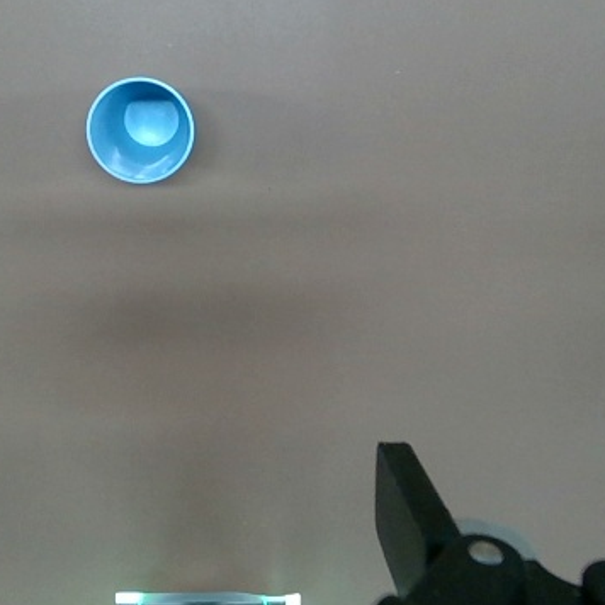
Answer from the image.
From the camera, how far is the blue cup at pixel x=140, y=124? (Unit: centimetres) 58.2
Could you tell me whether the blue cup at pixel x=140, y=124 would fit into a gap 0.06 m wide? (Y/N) N
